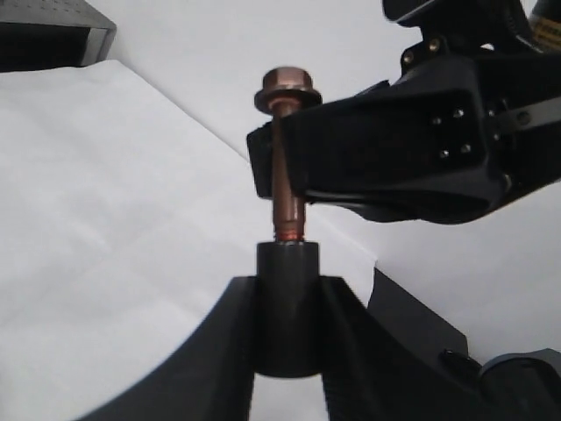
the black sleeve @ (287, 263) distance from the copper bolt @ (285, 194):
0.8 inches.
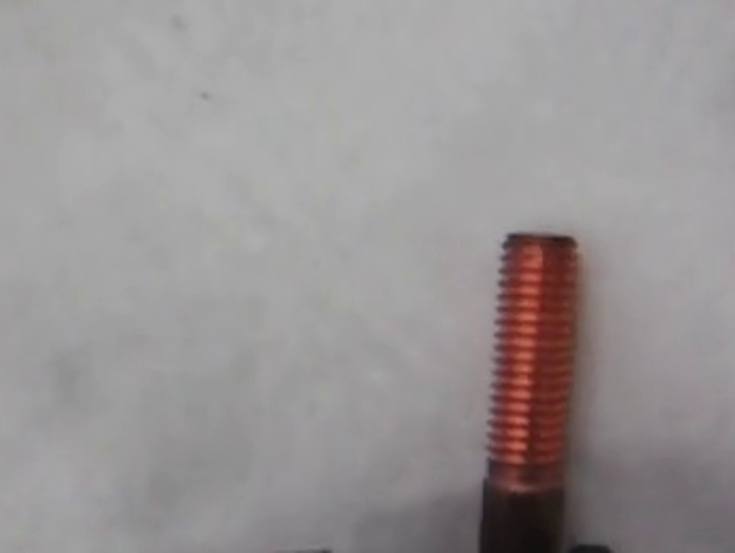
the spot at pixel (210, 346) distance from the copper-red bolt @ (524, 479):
1.7 inches.
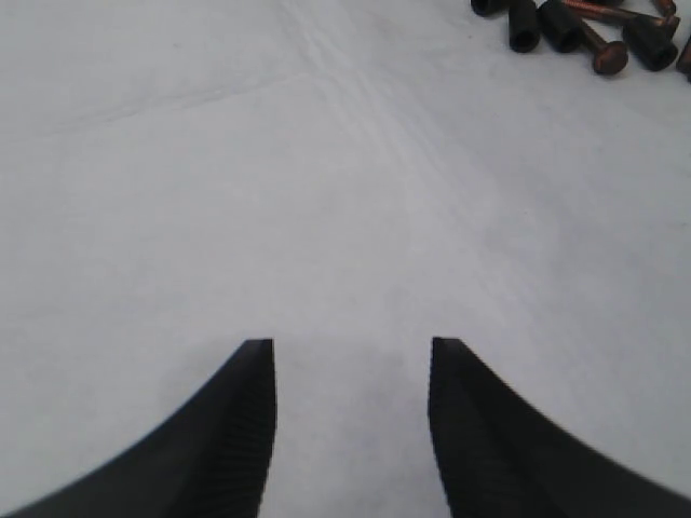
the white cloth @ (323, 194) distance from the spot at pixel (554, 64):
7.0 inches.
